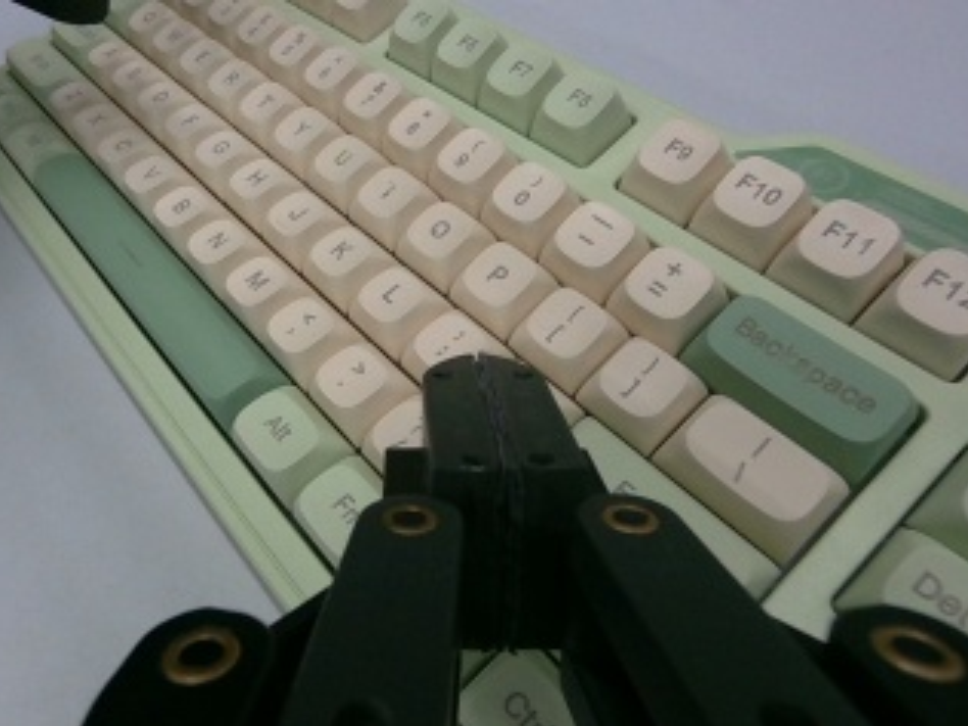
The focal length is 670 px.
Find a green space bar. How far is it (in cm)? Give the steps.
Location: (219, 359)
Edge pixels: (126, 306), (180, 261)
Span in pixels = √((180 - 126)² + (306 - 261)²) = 70 px
True span ≈ 1.7 cm
Depth = focal length × true span / span in pixels = 670 × 1.7 / 70 = 16.3 cm
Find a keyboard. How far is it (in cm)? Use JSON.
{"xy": [332, 191], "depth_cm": 17.0}
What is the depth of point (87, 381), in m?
0.189
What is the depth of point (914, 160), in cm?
17.6
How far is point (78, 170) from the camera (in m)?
0.196
